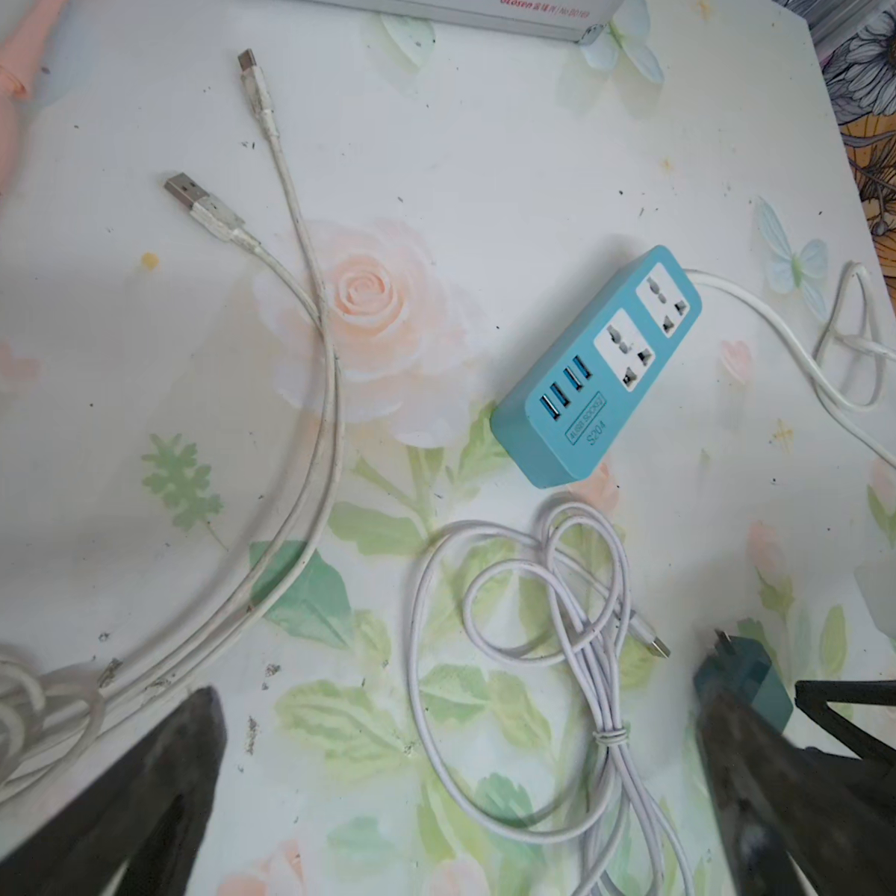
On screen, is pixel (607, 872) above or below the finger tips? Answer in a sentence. Pixel (607, 872) appears below the finger tips in the frame.
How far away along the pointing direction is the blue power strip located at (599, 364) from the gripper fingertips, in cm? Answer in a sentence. The forward distance from the fingertips along the gripper's axis to the blue power strip located at (599, 364) is 19.2 cm.
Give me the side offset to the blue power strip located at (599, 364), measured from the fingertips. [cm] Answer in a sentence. The left/right displacement of the blue power strip located at (599, 364) relative to the tool tip is 7.0 cm to the right.
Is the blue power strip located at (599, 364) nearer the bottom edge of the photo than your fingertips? No.
